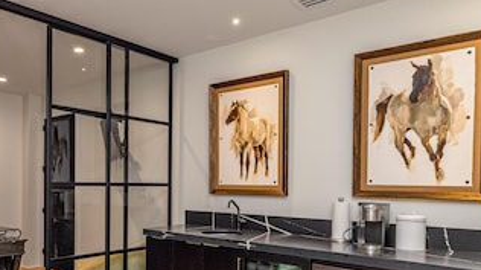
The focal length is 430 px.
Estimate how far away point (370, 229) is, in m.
2.969
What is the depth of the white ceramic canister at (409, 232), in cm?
280.3
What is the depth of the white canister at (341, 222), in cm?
320.4
